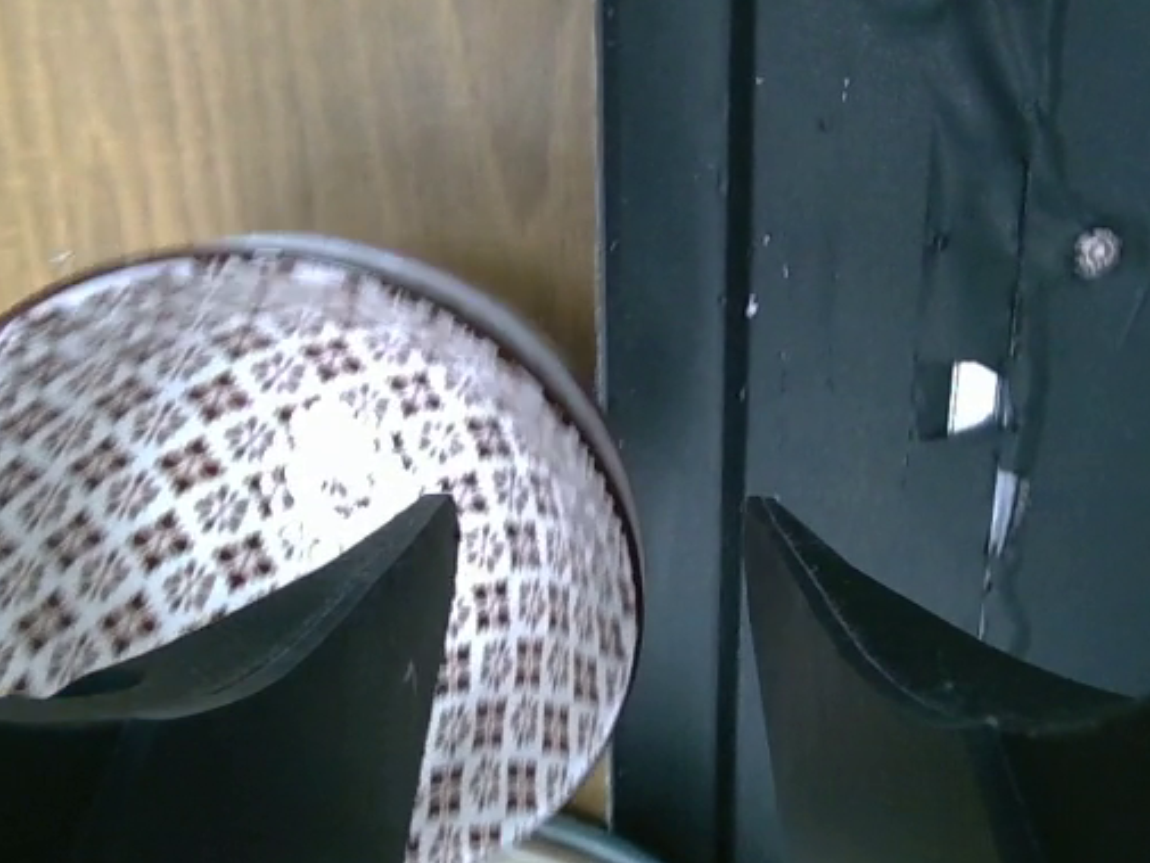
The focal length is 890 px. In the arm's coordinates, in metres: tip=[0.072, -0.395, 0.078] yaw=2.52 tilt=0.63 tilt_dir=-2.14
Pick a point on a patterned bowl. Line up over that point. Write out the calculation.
Patterned bowl: pixel (178, 429)
Where the gripper would land: (598, 517)
Gap right in the image ≈ -0.085 m
Gap up in the image ≈ 0.008 m
Image right, in the arm's axes = (cos(yaw), sin(yaw)) = (cos(2.52), sin(2.52)) = (-0.813, 0.582)
Image up, in the arm's axes = (-sin(yaw), cos(yaw)) = (-0.582, -0.813)
Move = gap right · image right + gap up · image up = -0.085 · (-0.813, 0.582) + 0.008 · (-0.582, -0.813) = (0.064, -0.056) m
Goal = tip + move = (0.072, -0.395) + (0.064, -0.056) = (0.136, -0.451) m
Length of the move = √(0.064² + (-0.056)²) = 0.085 m
Lined up before the move (within 0.02 m)? 0.085 ≥ 0.02, so no
